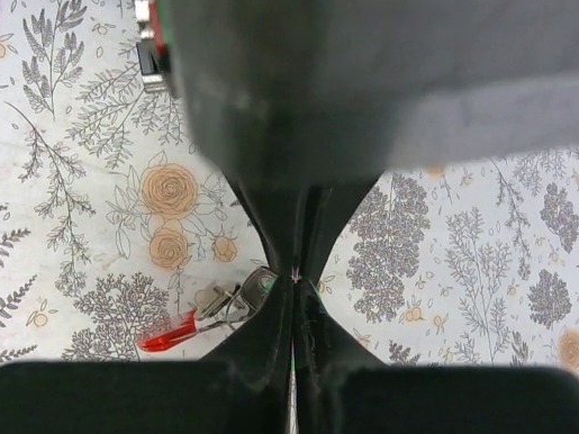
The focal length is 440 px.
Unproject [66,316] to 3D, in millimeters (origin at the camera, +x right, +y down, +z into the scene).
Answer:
(-141, 63, 277)

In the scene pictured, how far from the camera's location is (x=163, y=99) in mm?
319

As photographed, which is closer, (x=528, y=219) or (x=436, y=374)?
(x=436, y=374)

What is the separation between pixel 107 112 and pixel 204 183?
0.08 meters

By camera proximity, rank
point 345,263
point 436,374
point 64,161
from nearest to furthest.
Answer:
point 436,374 < point 64,161 < point 345,263

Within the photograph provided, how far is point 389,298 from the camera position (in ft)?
1.20

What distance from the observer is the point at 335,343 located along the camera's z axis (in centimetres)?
8.9

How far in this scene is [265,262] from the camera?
1.085 feet

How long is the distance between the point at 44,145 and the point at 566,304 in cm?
49.2

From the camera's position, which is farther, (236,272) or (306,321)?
(236,272)

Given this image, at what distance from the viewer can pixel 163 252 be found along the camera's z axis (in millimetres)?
304

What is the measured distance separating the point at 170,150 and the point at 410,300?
231 mm

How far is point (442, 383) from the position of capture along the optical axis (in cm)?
3.3

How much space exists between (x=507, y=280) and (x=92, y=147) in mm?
379

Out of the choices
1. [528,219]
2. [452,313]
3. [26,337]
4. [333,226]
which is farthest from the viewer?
[528,219]

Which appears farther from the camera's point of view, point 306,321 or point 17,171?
point 17,171

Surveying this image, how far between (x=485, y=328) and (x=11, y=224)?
38.9cm

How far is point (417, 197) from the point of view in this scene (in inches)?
15.43

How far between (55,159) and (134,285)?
3.79 inches

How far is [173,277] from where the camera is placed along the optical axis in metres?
0.30

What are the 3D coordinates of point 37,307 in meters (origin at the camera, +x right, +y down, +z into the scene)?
(-0.157, 0.056, 0.272)

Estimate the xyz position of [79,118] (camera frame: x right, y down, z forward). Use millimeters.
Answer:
(-140, -66, 297)

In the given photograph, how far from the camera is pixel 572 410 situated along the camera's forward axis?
3.1 cm
